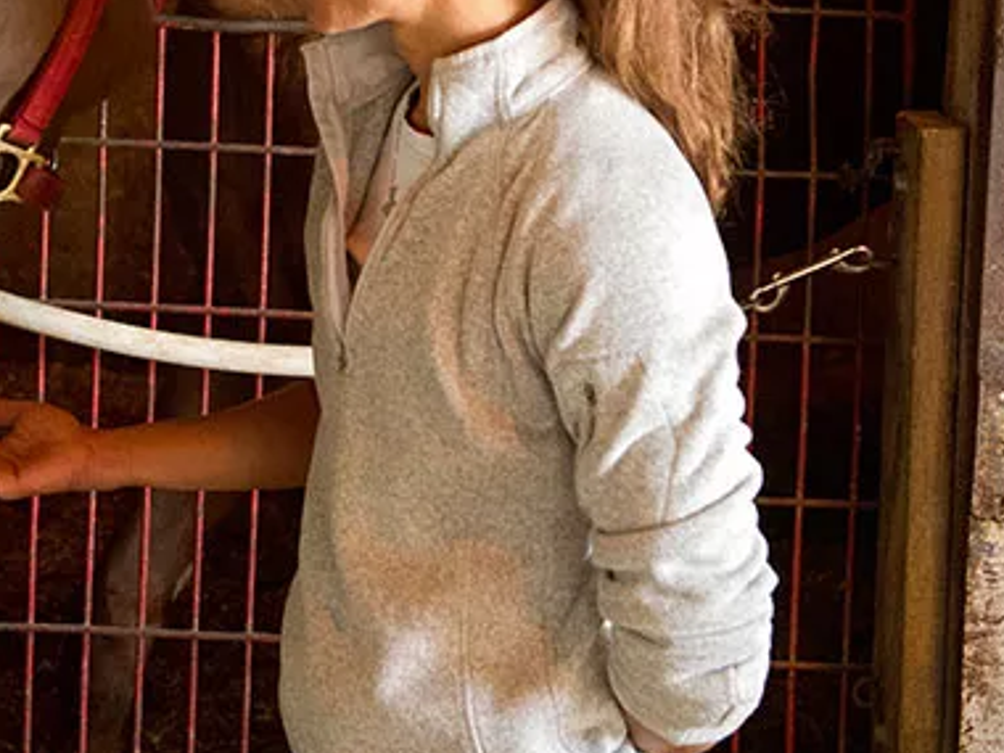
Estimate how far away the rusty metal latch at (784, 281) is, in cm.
247.3
